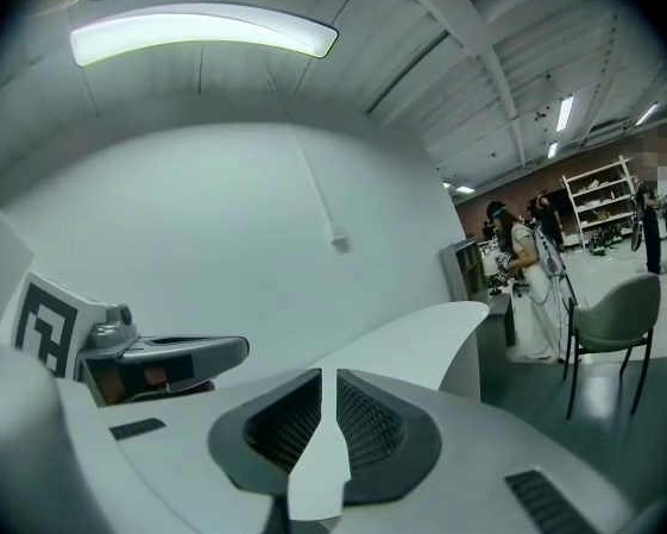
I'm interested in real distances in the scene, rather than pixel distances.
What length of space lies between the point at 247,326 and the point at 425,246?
55.38 inches

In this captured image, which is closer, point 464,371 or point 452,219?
point 464,371

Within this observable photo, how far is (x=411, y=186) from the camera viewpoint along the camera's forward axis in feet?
5.100

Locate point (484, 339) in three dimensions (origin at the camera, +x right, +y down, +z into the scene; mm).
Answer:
(1313, 604, 1227)

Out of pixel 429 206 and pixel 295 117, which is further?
pixel 429 206

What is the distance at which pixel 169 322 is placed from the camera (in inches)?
21.13

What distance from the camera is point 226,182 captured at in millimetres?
763

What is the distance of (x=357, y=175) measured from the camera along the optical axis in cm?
120.3

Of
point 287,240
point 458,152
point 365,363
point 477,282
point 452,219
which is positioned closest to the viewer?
point 365,363

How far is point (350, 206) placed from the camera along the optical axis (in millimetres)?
1100

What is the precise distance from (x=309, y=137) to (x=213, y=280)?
3.507ft

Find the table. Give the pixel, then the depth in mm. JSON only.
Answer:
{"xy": [419, 332], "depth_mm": 733}

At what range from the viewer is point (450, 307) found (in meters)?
0.875

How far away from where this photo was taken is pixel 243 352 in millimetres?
147

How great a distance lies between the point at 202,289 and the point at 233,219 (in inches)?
13.26

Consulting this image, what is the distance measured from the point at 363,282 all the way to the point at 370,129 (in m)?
1.471

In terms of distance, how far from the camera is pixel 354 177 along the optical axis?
3.894ft

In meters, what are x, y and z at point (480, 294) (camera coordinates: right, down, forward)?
(1.541, 0.262, 1.576)
